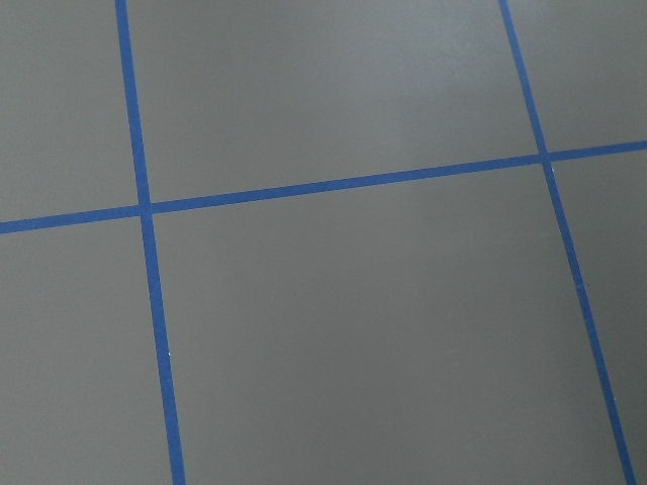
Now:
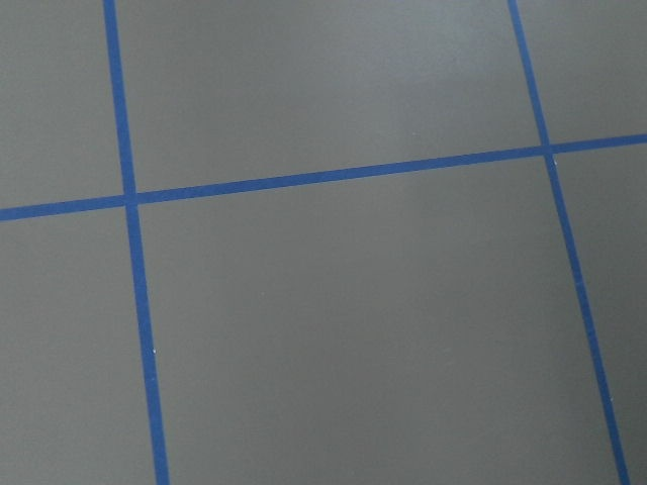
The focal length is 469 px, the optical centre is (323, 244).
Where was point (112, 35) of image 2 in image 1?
[128, 54]
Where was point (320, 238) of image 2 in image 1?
[328, 245]
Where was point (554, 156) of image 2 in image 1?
[552, 163]
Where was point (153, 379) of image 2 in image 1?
[167, 382]
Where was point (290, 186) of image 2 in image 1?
[298, 195]
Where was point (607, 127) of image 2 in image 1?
[602, 135]
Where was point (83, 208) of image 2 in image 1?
[100, 218]
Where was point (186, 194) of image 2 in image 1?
[198, 203]
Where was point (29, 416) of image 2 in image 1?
[49, 419]
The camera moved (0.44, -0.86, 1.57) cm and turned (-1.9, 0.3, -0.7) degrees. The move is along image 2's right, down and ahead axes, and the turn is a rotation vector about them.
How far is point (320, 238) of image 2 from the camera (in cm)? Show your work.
In image 1: (328, 245)
Lens distortion: small
Corrected for the turn = (328, 245) rotated by (1.9, -0.3, 0.7) degrees = (326, 229)
Shift in y = 229 - 238 = -9 px, too small to triangulate
Depth by eye ~ 42.4 cm
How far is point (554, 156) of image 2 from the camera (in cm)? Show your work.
In image 1: (552, 163)
Lens distortion: small
Corrected for the turn = (552, 163) rotated by (1.9, -0.3, 0.7) degrees = (551, 150)
Shift in y = 150 - 156 = -6 px, too small to triangulate
Depth by eye ~ 47.8 cm
